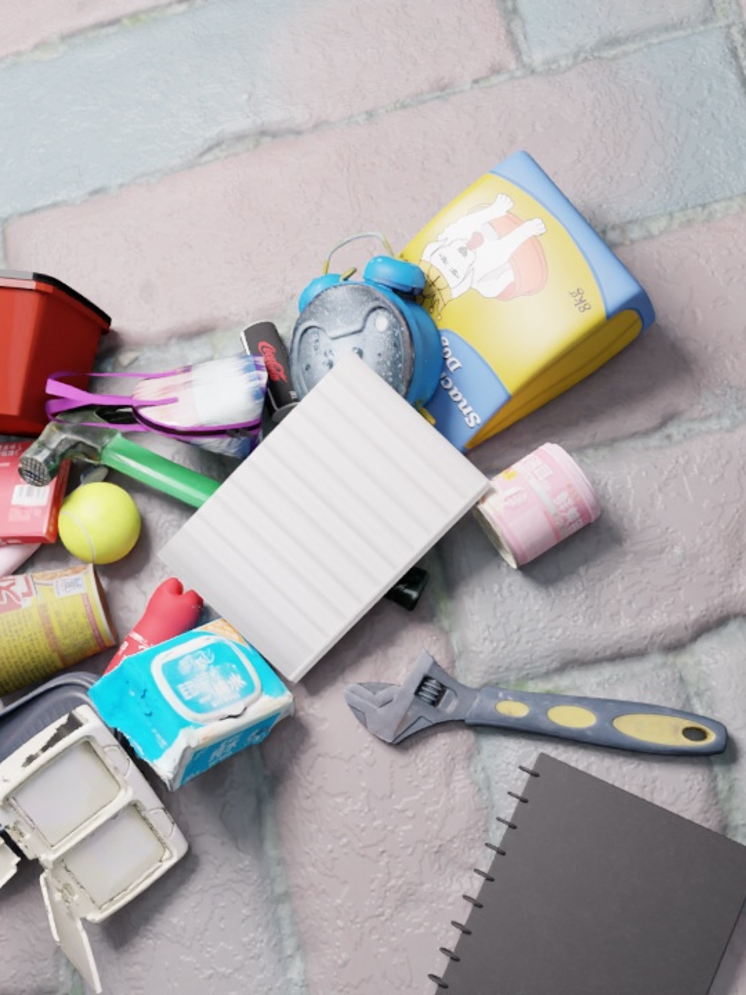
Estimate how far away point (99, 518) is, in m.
0.982
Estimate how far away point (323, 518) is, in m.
0.933
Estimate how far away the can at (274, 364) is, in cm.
103.7
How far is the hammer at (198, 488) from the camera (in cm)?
98.9
